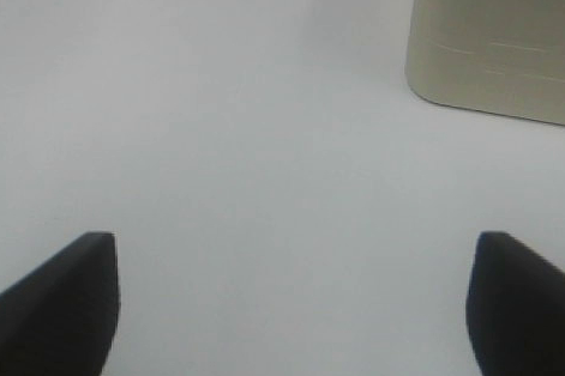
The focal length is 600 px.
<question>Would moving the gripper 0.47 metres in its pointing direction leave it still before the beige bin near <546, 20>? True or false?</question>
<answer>False</answer>
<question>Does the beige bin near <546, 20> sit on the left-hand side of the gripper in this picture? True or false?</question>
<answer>False</answer>
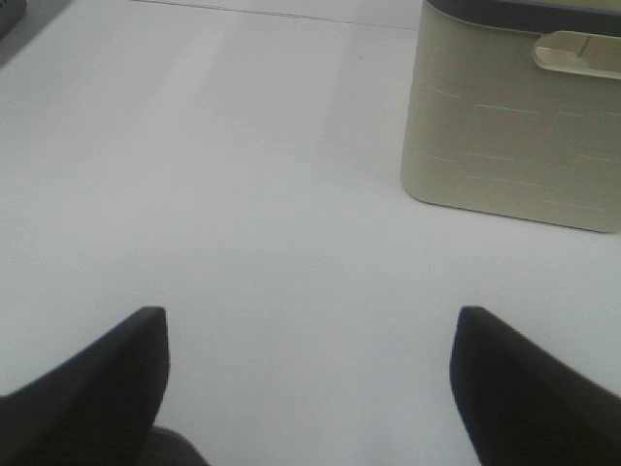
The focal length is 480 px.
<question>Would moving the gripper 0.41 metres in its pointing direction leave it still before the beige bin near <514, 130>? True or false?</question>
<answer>False</answer>
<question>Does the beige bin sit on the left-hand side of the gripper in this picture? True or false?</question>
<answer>False</answer>
